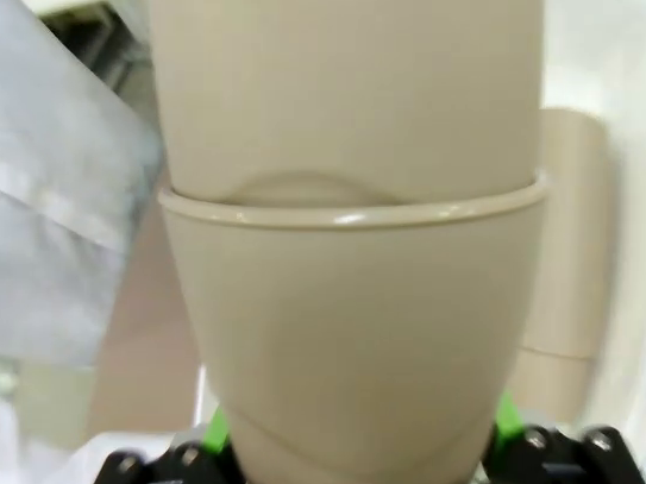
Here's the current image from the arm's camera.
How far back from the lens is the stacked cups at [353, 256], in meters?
0.062 meters
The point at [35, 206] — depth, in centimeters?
38.7 centimeters
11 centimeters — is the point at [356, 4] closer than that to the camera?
yes
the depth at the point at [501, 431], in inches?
3.8 inches
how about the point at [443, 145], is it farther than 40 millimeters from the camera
yes
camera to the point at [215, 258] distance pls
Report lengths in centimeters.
6.8 centimeters
